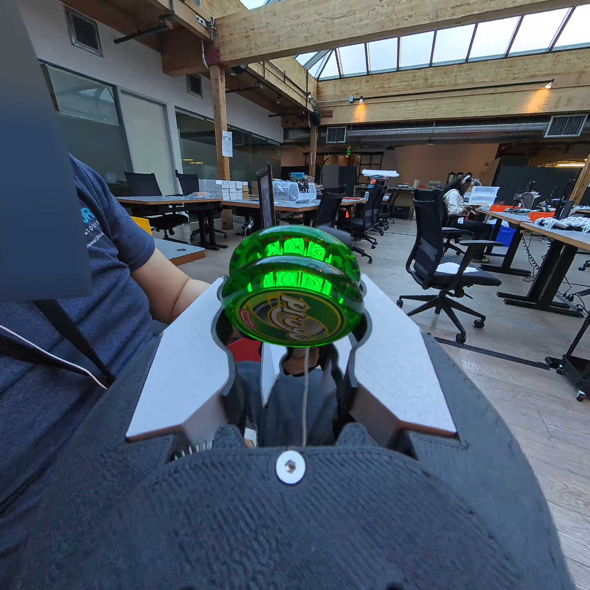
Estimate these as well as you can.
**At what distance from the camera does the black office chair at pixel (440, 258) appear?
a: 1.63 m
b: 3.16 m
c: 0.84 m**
a

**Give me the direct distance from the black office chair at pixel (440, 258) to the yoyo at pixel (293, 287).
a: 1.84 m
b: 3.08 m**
a

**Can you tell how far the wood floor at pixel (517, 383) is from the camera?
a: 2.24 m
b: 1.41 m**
b

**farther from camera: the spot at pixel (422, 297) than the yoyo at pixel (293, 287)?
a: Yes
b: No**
a

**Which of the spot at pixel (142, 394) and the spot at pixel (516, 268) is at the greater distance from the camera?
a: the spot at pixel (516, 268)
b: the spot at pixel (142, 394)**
a

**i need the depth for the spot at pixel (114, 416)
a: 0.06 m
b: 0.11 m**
a

